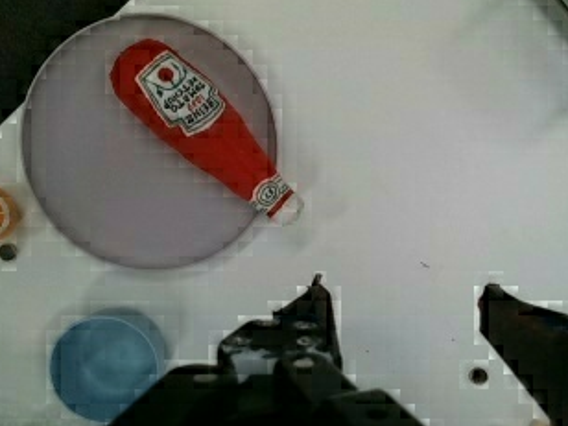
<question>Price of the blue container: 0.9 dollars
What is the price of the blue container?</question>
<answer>The blue container's price is 0.9 dollars.</answer>
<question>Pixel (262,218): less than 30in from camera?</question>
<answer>yes</answer>
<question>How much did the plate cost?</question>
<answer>Can't tell from the photo.</answer>
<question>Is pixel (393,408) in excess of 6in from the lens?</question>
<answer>no</answer>
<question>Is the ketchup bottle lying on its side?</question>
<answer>Yes, the ketchup bottle is lying on its side.</answer>
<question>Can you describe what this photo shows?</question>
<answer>A red ketchup bottle lies across a round greyish plate on a pale surface, with a round blue container nearby. Part of an orange object shows at the left edge, and dark gripper parts reach in from the bottom and right.</answer>
